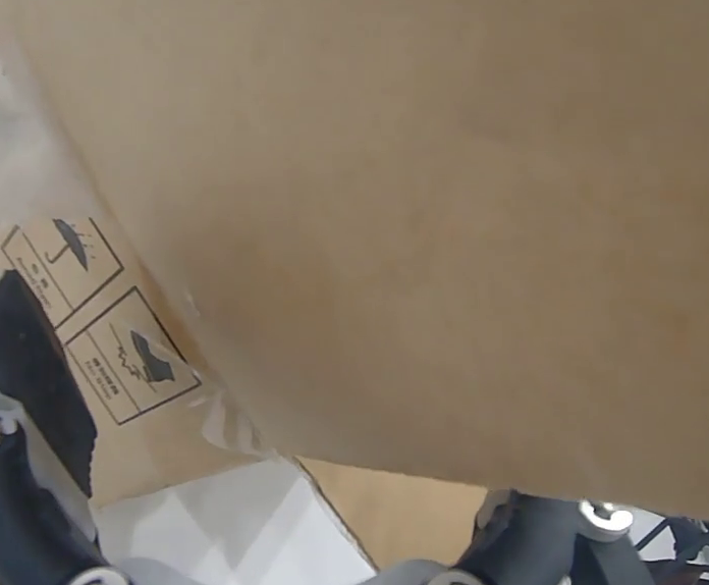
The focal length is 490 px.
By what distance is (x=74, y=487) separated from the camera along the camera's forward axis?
83 millimetres

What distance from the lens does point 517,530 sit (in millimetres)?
75

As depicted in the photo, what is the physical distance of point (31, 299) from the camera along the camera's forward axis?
0.098 meters

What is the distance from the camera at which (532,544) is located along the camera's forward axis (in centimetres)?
7.4

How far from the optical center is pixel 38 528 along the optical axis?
6.5cm
